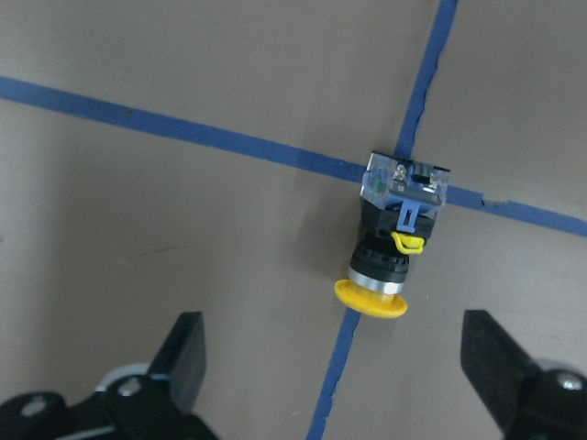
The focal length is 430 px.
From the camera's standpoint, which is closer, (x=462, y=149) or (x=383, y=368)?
(x=462, y=149)

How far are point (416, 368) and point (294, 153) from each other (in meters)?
0.152

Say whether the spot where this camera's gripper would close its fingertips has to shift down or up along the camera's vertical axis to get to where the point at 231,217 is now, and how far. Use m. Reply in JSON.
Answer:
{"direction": "up", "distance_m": 0.039}

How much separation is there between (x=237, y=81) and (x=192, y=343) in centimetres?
13.1

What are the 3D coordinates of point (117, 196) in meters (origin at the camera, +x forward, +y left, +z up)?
(0.213, 0.091, 0.011)

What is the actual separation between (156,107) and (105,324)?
117 mm

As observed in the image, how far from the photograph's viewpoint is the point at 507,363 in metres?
0.112

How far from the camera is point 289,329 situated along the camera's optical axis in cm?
24.4

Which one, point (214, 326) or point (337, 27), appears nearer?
point (337, 27)

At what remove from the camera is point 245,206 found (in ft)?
0.733

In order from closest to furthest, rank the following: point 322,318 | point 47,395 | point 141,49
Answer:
point 47,395, point 141,49, point 322,318

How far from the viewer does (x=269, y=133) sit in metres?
0.216

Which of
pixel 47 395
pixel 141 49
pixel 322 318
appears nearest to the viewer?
pixel 47 395

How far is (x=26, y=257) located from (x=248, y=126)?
128 mm

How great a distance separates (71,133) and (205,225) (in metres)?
0.077

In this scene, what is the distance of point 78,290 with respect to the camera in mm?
221

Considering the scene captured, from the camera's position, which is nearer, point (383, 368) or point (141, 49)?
point (141, 49)

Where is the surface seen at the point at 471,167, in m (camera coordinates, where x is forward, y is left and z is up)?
(0.238, -0.095, 0.028)

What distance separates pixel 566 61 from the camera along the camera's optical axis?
23.1 centimetres

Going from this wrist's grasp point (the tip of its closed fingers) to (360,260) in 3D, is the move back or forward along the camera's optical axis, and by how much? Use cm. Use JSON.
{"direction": "forward", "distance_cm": 5.3}

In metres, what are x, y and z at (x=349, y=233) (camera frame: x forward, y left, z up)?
(0.236, -0.027, -0.008)

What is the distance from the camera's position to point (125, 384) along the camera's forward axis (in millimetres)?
99

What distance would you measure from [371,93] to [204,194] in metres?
0.100

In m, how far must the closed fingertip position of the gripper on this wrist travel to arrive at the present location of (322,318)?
0.088

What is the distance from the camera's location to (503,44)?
22.4 centimetres

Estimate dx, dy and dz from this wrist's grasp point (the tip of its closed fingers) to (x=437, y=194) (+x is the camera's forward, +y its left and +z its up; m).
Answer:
(0.041, -0.052, 0.050)

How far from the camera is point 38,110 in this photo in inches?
7.82
